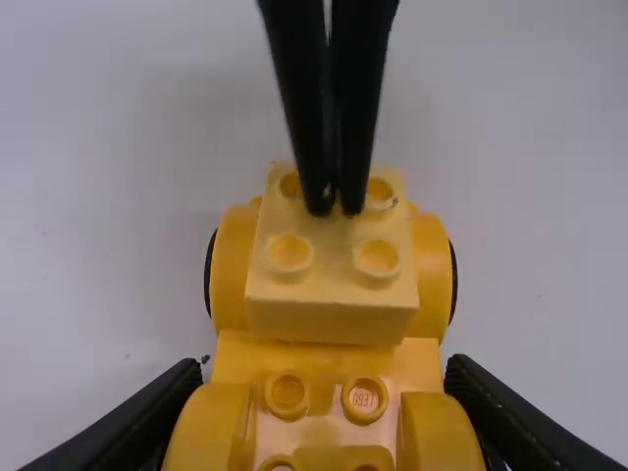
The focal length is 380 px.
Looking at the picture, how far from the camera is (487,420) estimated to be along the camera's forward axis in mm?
72

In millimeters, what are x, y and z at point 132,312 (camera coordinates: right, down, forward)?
(-56, 22, 112)

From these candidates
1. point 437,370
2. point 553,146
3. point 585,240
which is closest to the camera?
point 437,370

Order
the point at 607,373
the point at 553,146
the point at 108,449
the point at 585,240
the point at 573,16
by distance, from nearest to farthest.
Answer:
the point at 108,449 → the point at 607,373 → the point at 585,240 → the point at 553,146 → the point at 573,16

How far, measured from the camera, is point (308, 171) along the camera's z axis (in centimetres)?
6.7

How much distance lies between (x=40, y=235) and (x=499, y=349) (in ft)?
0.489

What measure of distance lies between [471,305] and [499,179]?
2.27 inches

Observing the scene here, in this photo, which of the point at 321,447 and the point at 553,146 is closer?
the point at 321,447

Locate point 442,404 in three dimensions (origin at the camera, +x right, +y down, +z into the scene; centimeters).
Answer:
(2.3, 3.2, 7.3)

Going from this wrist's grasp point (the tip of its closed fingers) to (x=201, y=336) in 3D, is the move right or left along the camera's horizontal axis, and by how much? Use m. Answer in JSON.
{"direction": "left", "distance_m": 0.035}

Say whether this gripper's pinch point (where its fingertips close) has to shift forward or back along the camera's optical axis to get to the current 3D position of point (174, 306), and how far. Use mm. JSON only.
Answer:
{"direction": "forward", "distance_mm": 19}

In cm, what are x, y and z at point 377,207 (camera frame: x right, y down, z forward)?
(1.1, -0.7, 7.9)

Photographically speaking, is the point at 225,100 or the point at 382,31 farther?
the point at 225,100

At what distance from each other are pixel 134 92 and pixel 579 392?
0.645 ft

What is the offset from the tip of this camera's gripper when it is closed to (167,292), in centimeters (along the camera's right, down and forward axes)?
(-4.8, -1.8, 2.1)

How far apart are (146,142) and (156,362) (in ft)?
0.289

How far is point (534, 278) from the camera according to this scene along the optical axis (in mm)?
124

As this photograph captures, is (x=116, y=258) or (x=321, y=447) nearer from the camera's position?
(x=321, y=447)

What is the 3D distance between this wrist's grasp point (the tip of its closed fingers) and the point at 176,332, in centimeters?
4.6

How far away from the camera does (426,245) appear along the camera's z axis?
88 millimetres

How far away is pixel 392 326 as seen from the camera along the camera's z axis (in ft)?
0.247

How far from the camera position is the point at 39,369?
102 millimetres

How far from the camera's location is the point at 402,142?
0.156 meters

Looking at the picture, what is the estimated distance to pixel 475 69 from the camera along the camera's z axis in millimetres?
187

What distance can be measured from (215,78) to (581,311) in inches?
6.70

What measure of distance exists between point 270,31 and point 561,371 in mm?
115

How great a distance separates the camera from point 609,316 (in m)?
0.118
